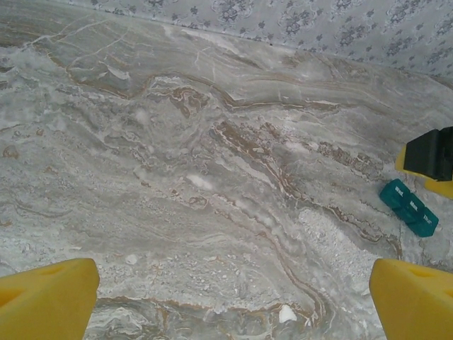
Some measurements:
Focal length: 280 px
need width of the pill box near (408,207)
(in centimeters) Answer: 4.0 cm.
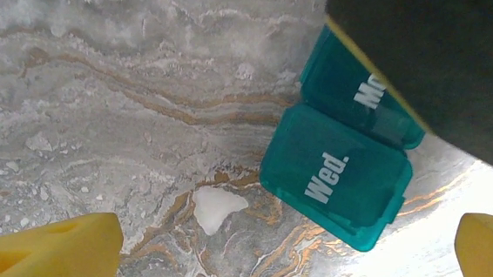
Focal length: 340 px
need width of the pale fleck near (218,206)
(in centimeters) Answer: 1.8 cm.
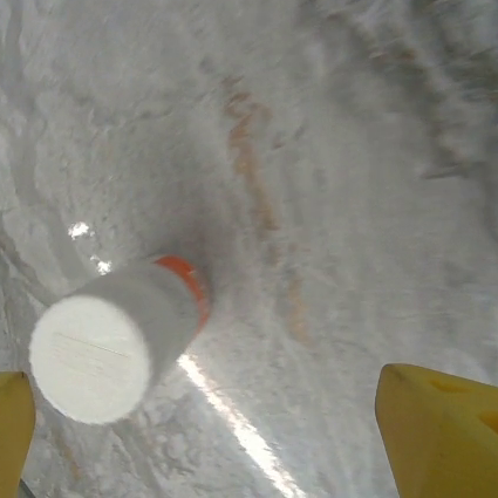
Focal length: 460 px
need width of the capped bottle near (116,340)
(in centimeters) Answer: 3.8 cm.
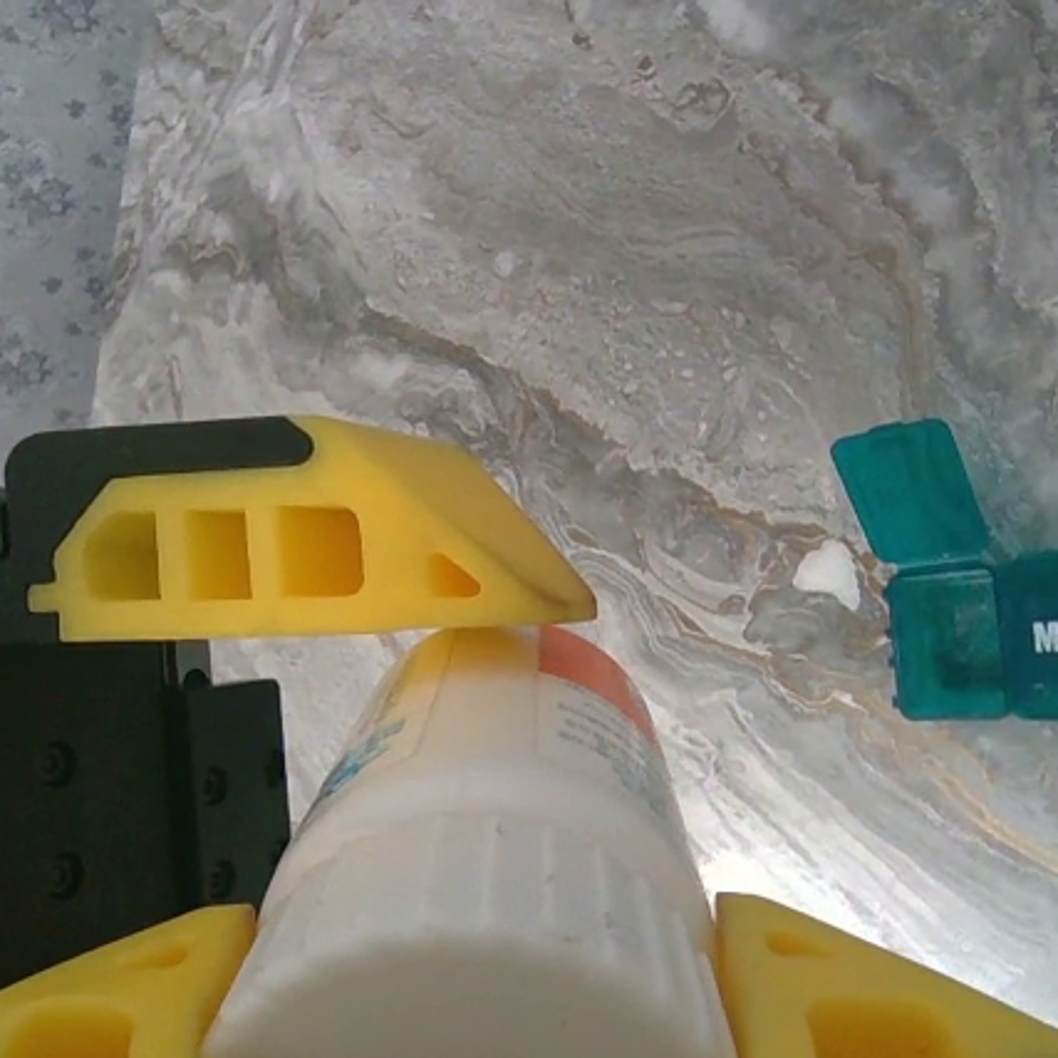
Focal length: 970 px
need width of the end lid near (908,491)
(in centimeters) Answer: 2.7 cm.
